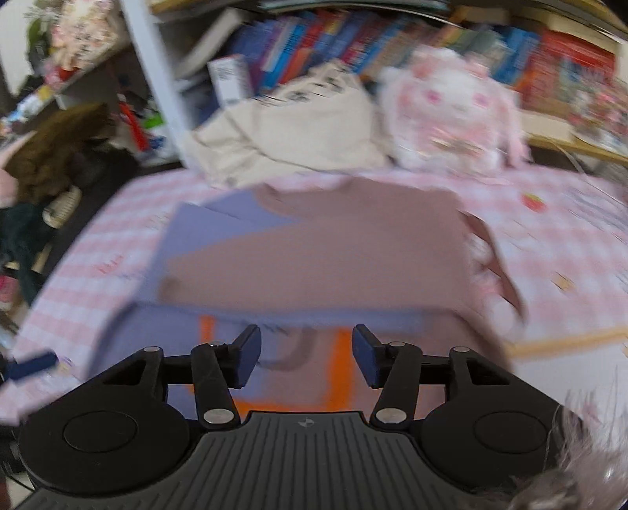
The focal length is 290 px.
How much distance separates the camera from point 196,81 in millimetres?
459

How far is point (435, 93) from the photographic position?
28.6 centimetres

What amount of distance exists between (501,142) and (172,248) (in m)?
0.456

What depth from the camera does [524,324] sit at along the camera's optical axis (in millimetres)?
200

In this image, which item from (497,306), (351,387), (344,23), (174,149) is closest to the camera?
(351,387)

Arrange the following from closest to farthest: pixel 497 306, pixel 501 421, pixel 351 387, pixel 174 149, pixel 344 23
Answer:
pixel 501 421 → pixel 351 387 → pixel 497 306 → pixel 344 23 → pixel 174 149

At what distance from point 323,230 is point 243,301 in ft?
0.364

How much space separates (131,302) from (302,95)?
38.7 cm

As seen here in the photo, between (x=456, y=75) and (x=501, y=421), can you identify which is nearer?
(x=501, y=421)

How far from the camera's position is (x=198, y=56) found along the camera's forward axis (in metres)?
0.390

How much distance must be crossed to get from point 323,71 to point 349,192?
226 millimetres

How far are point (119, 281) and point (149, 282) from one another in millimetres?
82

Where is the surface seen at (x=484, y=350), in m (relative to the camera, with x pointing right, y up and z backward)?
(0.140, -0.069, -0.187)

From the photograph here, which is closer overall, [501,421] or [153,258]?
[501,421]

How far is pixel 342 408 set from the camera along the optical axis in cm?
18.6

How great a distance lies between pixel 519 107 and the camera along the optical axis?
35.1cm

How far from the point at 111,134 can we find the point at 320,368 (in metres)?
0.734

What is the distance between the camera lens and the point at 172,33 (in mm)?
385

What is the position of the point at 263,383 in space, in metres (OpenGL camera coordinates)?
(-0.030, -0.094, -0.210)

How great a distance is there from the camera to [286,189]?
39.7 cm

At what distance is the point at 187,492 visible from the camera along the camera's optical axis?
0.111ft

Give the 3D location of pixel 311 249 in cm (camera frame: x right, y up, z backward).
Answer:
(0.8, 1.2, -28.6)
